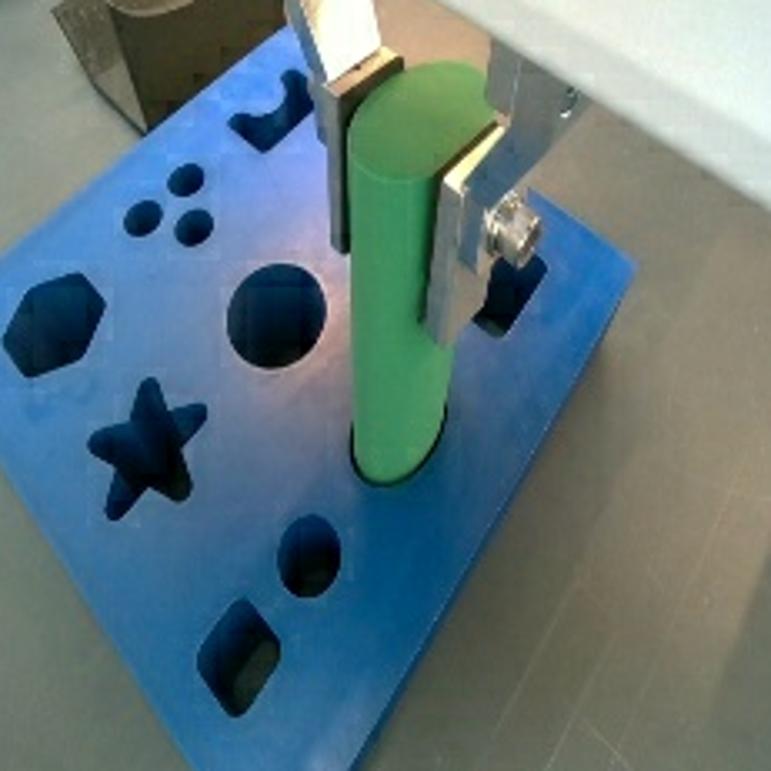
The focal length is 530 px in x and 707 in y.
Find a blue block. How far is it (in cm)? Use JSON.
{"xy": [208, 502], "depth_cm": 19.4}
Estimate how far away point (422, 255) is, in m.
0.132
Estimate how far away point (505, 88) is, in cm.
9.7
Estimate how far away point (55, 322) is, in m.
0.247
